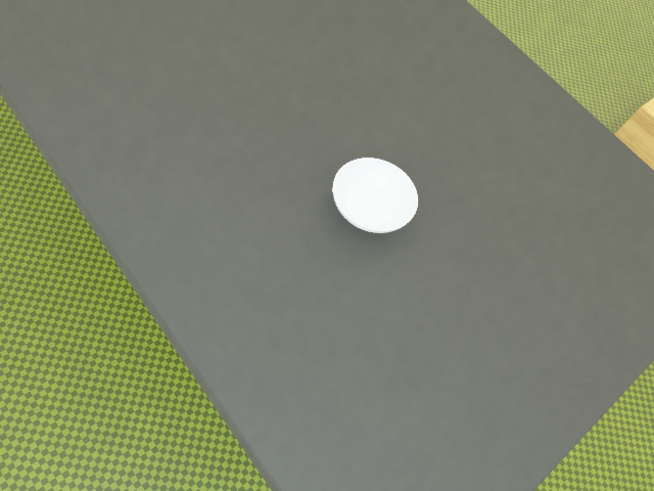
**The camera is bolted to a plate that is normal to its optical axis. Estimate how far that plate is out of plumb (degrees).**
58

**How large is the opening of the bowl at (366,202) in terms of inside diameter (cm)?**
8.6

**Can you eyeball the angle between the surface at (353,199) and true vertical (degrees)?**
90

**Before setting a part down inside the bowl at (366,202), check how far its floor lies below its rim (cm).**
2.2

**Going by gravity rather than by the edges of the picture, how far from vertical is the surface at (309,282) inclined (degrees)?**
90

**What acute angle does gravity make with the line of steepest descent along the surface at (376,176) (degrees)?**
48

